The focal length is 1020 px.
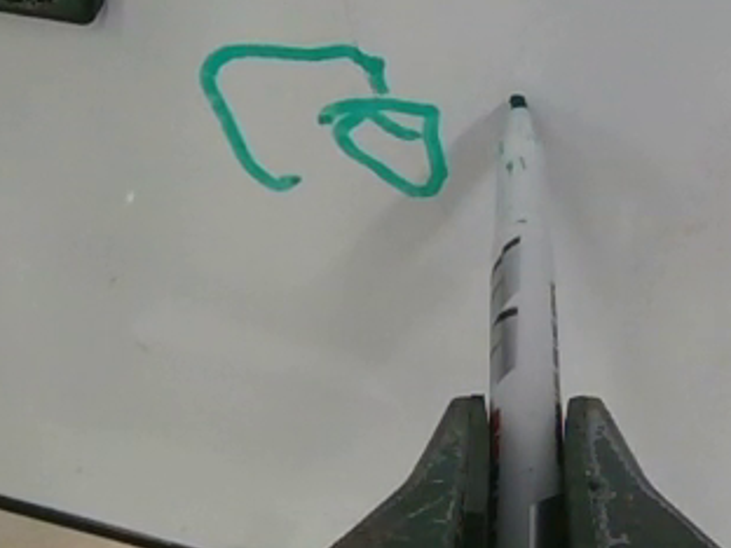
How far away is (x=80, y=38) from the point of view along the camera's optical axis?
19.2 centimetres

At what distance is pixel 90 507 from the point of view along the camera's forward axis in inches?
11.07

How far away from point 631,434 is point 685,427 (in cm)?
1.3

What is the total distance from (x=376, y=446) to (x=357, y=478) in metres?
0.014

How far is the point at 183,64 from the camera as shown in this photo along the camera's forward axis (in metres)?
0.191

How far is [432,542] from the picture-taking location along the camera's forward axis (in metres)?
0.088

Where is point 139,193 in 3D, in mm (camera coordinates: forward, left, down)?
(212, 43, -16)

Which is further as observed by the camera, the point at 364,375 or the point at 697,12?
the point at 364,375

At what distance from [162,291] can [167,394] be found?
3.2 cm

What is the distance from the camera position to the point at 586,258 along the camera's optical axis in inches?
7.89

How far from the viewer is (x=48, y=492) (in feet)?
0.918

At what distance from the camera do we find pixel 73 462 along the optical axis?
27.0cm

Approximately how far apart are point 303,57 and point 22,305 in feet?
0.306

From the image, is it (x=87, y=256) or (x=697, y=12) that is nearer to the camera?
(x=697, y=12)

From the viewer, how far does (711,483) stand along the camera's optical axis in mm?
237

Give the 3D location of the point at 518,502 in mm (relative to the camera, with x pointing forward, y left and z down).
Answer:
(98, -15, 22)

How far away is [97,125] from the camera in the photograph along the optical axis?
20.3 cm

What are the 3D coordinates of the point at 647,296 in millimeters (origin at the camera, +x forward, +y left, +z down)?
(203, -58, 5)

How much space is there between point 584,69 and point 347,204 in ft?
0.181
